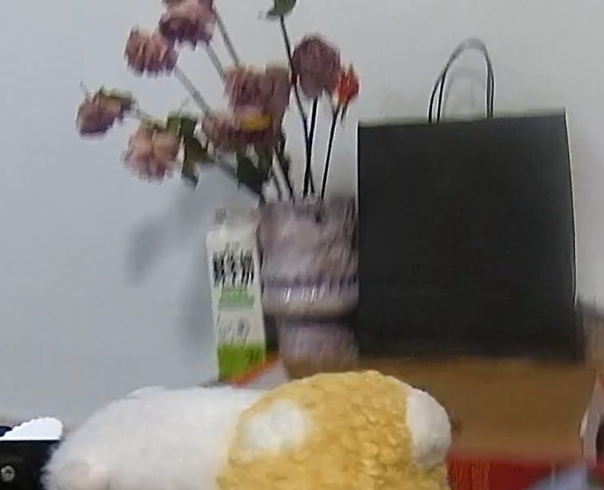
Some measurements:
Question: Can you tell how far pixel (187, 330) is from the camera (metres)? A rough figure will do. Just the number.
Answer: 1.01

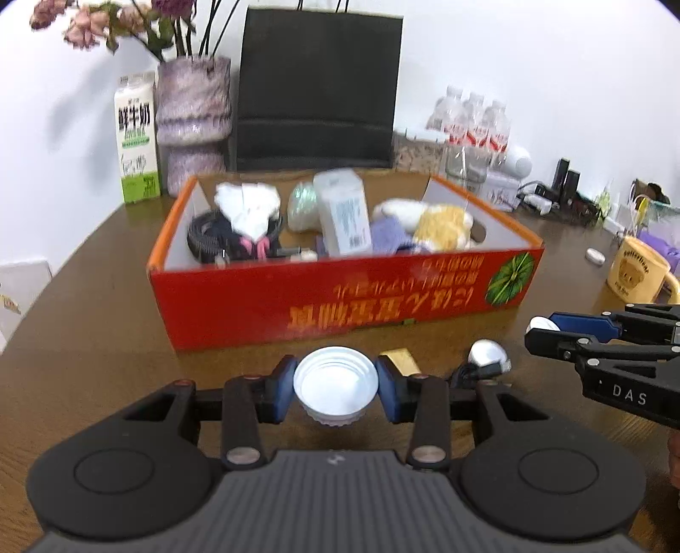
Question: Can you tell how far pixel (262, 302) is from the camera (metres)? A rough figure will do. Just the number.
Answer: 0.20

